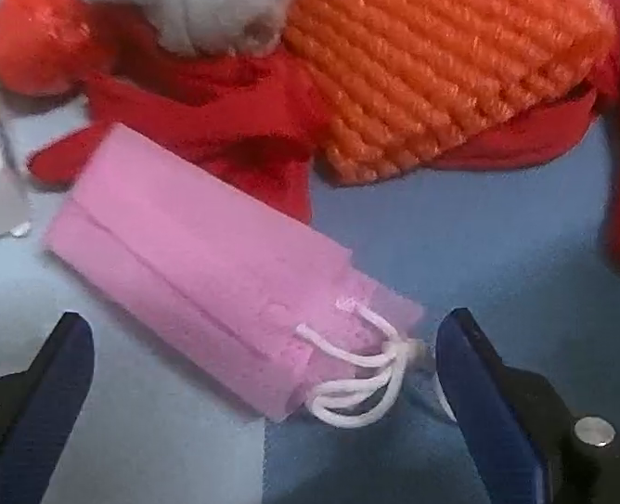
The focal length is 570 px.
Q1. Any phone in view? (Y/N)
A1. N.

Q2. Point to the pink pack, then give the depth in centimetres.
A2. (x=200, y=269), 13.0 cm

